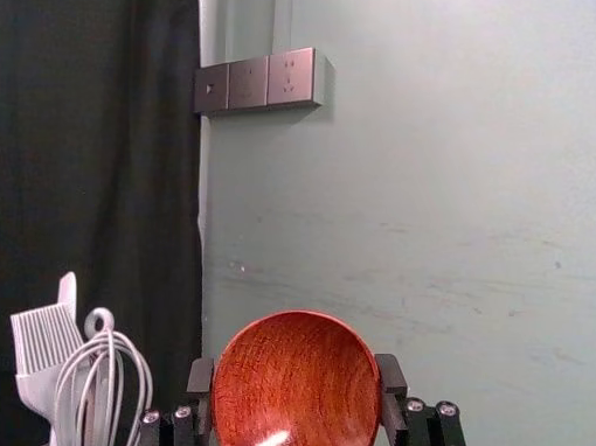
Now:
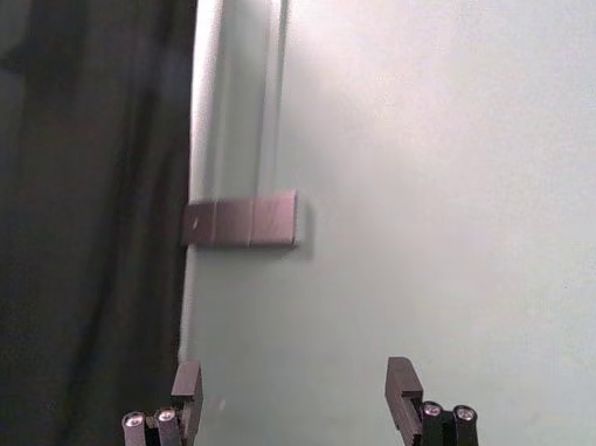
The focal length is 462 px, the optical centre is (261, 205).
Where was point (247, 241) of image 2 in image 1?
[263, 102]
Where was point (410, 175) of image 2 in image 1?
[444, 16]
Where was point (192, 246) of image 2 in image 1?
[205, 114]
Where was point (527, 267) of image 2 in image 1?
[571, 111]
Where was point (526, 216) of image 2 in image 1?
[576, 53]
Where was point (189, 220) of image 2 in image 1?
[202, 85]
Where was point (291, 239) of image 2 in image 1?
[310, 99]
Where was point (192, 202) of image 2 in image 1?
[203, 65]
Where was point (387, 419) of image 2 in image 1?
[409, 274]
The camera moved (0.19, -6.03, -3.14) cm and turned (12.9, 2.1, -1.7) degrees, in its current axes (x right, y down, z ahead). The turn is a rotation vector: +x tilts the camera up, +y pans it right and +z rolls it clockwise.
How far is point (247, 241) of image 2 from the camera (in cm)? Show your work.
Match in image 1: (263, 102)
Lens distortion: small
Corrected for the turn = (263, 102) rotated by (-12.9, -2.1, 1.7) degrees = (248, 208)
Parallax in y = 208 - 241 = -33 px
Pixels from centre = 208 - 205 = 3 px
Depth = (focal length × move down - pixels from centre × move ahead) / parallax = (462 × (-6.03) - 3 × (-3.14)) / (-33) = (-2785.86 - (-9.42)) / (-33) = -2776.44 / (-33) = 84.1 cm
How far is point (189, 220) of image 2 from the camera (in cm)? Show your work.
Match in image 1: (202, 85)
Lens distortion: small
Corrected for the turn = (202, 85) rotated by (-12.9, -2.1, 1.7) degrees = (189, 189)
Parallax in y = 189 - 220 = -31 px
Pixels from centre = 189 - 205 = -16 px
Depth = (focal length × move down - pixels from centre × move ahead) / parallax = (462 × (-6.03) - (-16) × (-3.14)) / (-31) = (-2785.86 - 50.24) / (-31) = -2836.1 / (-31) = 91.5 cm
